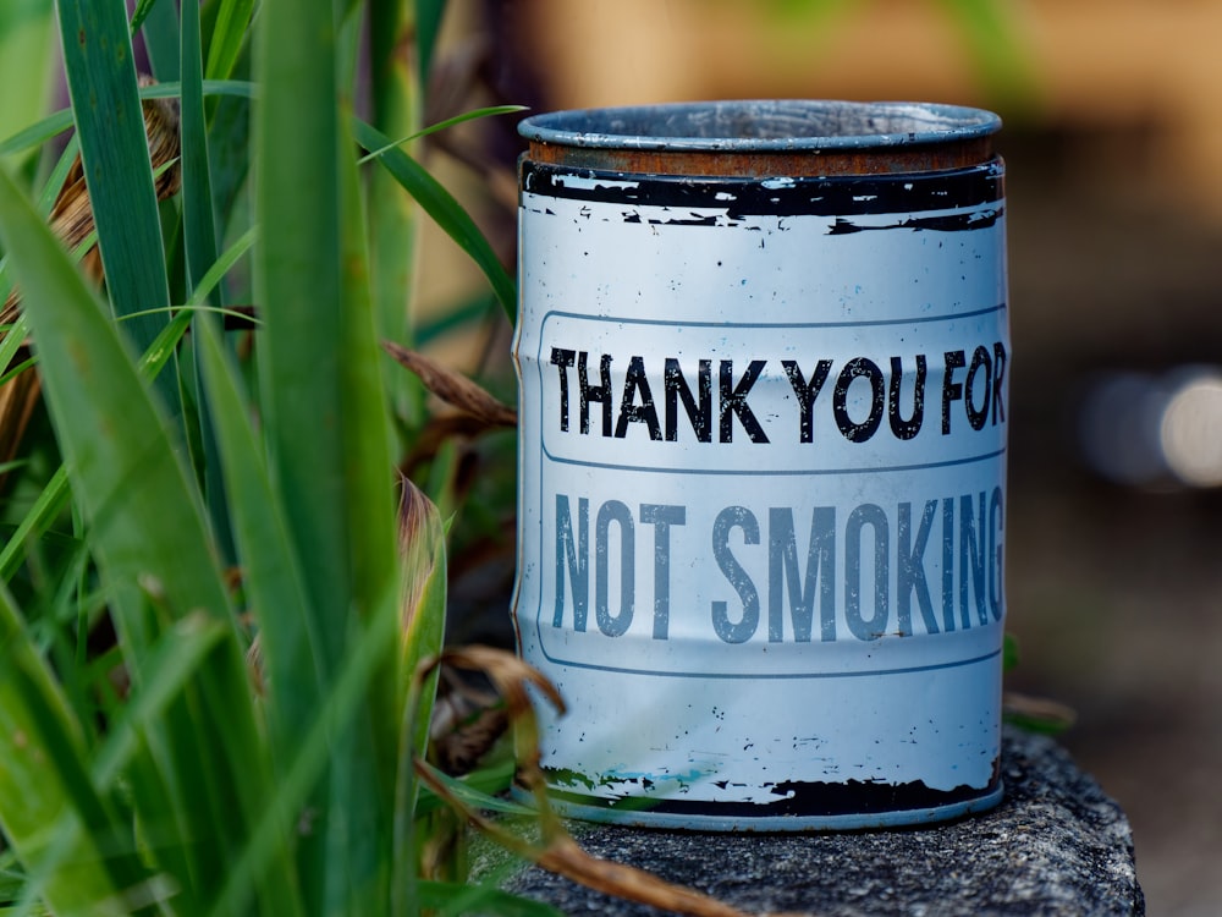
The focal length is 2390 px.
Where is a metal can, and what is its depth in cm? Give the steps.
Pixel: (763, 462)
Edges: (758, 105), (772, 829)
Size in pixels = √((772 - 758)² + (829 - 105)²) = 724 px
Real size ≈ 13.0 cm
Depth = focal length · real size / size in pixels = 2390 · 13.0 / 724 = 42.9 cm
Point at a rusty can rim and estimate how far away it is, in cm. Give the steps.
Pixel: (760, 125)
Edges: (518, 128), (998, 121)
Size in pixels = √((998 - 518)² + (128 - 121)²) = 480 px
Real size ≈ 9.4 cm
Depth = focal length · real size / size in pixels = 2390 · 9.4 / 480 = 46.8 cm
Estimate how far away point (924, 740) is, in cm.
43.4
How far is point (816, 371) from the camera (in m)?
0.42
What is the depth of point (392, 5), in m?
0.53
